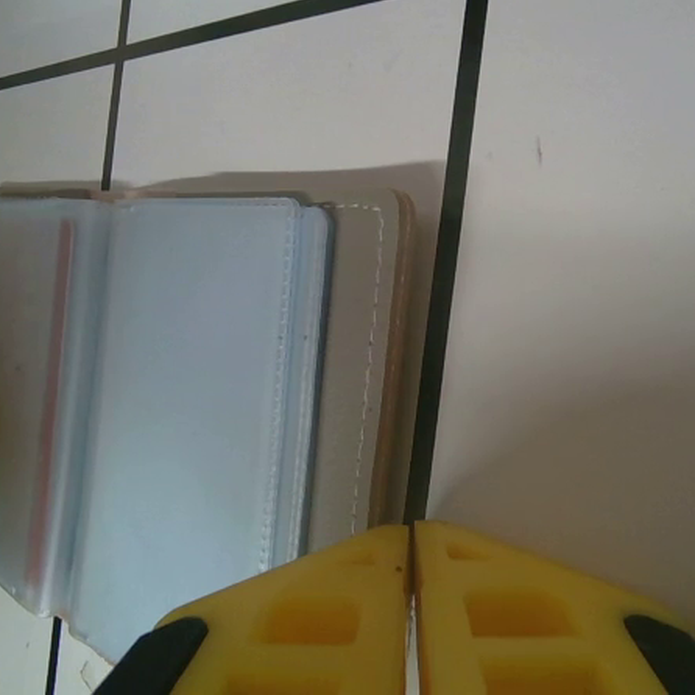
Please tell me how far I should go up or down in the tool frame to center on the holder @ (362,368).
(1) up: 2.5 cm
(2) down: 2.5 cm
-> (1) up: 2.5 cm
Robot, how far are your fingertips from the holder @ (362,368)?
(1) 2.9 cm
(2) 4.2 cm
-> (1) 2.9 cm
